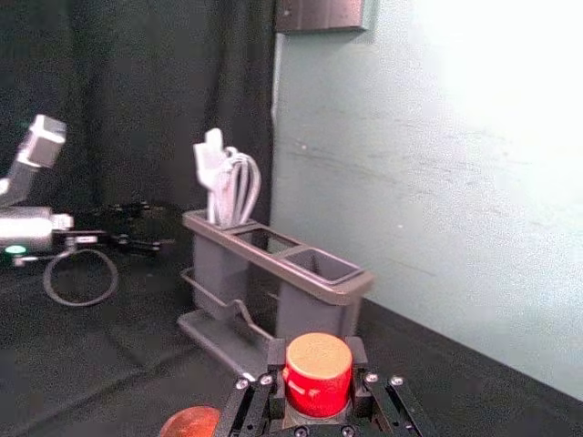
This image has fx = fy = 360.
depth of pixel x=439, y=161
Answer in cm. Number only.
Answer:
78.8
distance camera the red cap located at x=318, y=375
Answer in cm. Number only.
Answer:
12.4
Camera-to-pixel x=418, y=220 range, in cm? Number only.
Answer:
84.8
